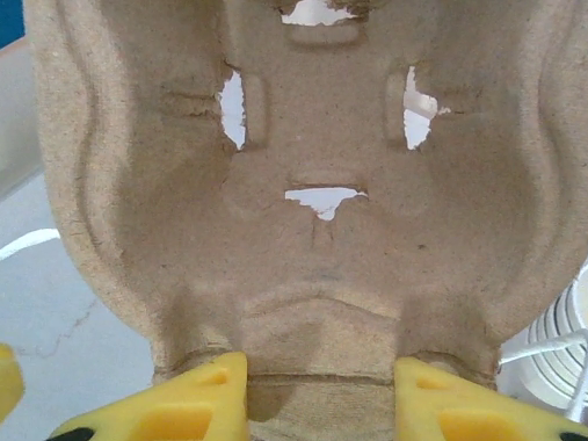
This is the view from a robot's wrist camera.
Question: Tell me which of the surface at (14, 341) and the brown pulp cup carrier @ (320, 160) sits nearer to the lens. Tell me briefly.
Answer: The brown pulp cup carrier @ (320, 160) is nearer the lens.

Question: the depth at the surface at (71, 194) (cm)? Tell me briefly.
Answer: Close to 8.7 cm.

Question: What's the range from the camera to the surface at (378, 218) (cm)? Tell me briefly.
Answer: Somewhere near 11.1 cm.

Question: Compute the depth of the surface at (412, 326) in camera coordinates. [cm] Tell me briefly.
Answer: It's roughly 9.3 cm from the lens.

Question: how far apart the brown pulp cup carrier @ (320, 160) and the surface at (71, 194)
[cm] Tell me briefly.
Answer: ~5.9 cm

